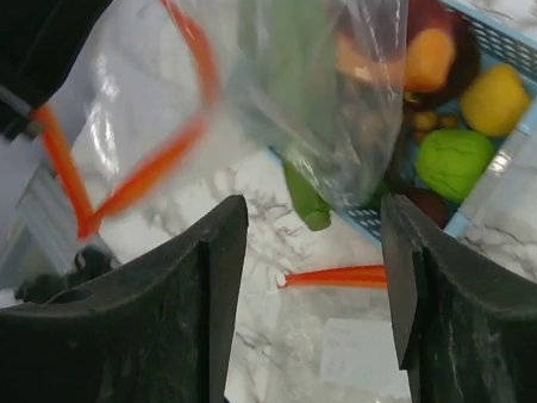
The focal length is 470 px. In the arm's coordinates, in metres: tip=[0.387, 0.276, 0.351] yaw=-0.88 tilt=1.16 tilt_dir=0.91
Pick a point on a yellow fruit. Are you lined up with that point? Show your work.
Yellow fruit: pixel (495, 101)
Spot straight below the gripper: (485, 232)
Error right in the picture ≈ 0.028 m
Error up in the picture ≈ 0.106 m
Picture right, in the arm's axes = (cos(yaw), sin(yaw)) = (cos(-0.88), sin(-0.88)) = (0.637, -0.771)
Picture up, in the arm's axes = (-sin(yaw), cos(yaw)) = (0.771, 0.637)
Move = error right × picture right + error up × picture up = 0.028 × (0.637, -0.771) + 0.106 × (0.771, 0.637) = (0.100, 0.046) m
Goal = tip + move = (0.387, 0.276) + (0.100, 0.046) = (0.487, 0.322) m
Distance to move = √(0.100² + 0.046²) = 0.110 m
Lined up (within 0.02 m)? 0.110 ≥ 0.02, so no
